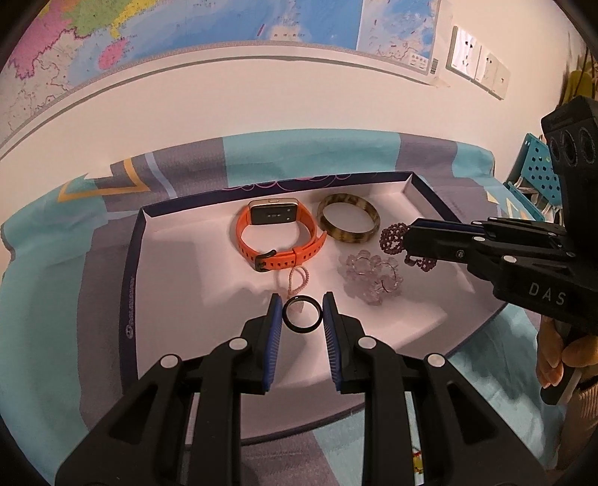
**Question:** distance camera point x=484, y=262
**Answer:** 8.3 centimetres.

**Question:** I'd like the distance from the camera to point x=200, y=252.
**Answer:** 17.7 centimetres.

**Question:** please estimate depth for point x=388, y=166
**Answer:** 32.6 centimetres.

**Question:** I want to know how far point x=147, y=229 is from the camera.
**Answer:** 17.3 centimetres.

**Question:** Say the depth of point x=181, y=292.
**Answer:** 15.2 centimetres.

**Question:** Camera-to-point x=393, y=237 range?
**Answer:** 14.9 centimetres.

